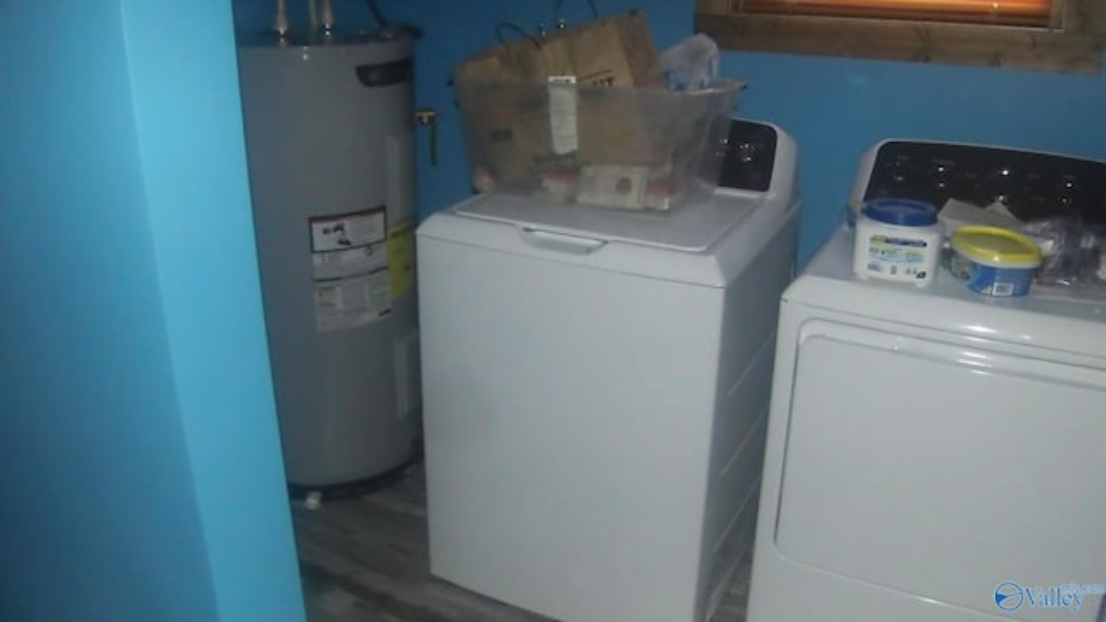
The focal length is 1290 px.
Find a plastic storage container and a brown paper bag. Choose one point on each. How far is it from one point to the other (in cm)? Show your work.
Plastic storage container: at (597, 142), depth ≈ 263.0 cm
Brown paper bag: at (559, 113), depth ≈ 262.7 cm
Offset in the image plane ≈ 9.7 cm
Depth offset = 263.0 - 262.7 = 0.3 cm
Straight-line distance = √(offset in the image plane² + depth offset²) = √(9.7² + 0.3²) = 9.7 cm
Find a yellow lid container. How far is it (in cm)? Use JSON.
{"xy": [996, 246], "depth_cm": 231.5}
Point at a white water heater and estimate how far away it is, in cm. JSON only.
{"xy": [336, 251], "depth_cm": 301.5}
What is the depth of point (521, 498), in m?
2.720
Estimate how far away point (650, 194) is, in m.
2.619
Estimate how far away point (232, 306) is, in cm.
188.3
